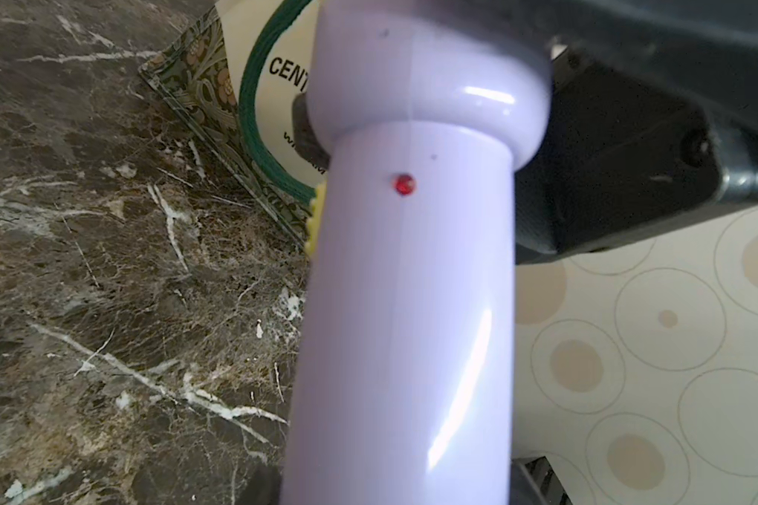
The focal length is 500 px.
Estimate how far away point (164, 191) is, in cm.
38.2
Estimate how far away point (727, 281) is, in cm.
50.8
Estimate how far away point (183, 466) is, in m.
0.281
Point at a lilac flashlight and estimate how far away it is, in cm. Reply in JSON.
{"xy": [409, 344], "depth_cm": 7.1}
